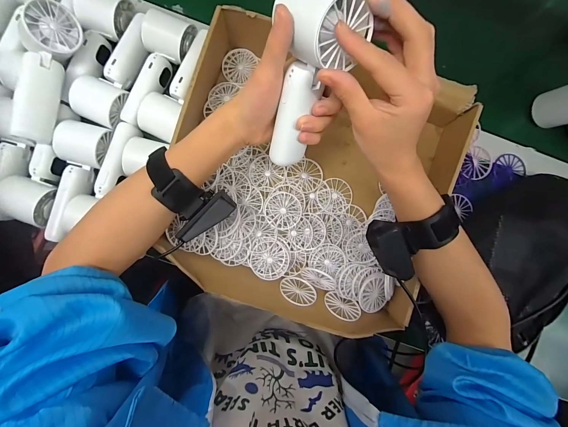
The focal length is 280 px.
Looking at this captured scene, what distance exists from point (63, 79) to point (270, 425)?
0.446 meters

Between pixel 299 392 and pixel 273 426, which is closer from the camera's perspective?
pixel 273 426

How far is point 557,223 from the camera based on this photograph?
355mm

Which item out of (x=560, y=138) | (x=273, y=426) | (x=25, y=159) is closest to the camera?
(x=273, y=426)

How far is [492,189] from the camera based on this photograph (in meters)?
0.417

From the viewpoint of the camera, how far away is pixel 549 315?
0.390 m

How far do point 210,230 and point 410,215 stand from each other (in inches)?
9.62

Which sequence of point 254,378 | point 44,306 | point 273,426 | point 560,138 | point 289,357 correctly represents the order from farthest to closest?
point 560,138 > point 289,357 > point 254,378 > point 273,426 > point 44,306

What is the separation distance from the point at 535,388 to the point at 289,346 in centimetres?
23.3

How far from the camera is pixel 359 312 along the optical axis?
14.85 inches

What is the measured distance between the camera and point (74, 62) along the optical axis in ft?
1.185

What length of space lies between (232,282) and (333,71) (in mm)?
264

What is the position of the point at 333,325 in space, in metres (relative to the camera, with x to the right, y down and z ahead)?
(0.061, 0.137, 0.343)

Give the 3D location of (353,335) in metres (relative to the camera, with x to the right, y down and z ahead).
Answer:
(0.083, 0.145, 0.335)

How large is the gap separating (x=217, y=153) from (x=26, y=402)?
229 millimetres

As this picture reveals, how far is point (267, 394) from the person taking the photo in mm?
266

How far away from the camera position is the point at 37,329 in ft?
0.649

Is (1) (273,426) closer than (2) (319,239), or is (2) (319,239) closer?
(1) (273,426)

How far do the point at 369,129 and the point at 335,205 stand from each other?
0.582ft

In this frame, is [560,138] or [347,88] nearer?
[347,88]

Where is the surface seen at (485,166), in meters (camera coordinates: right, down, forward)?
(0.302, -0.070, 0.422)

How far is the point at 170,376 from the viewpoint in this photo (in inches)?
13.31

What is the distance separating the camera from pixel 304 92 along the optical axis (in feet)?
0.804
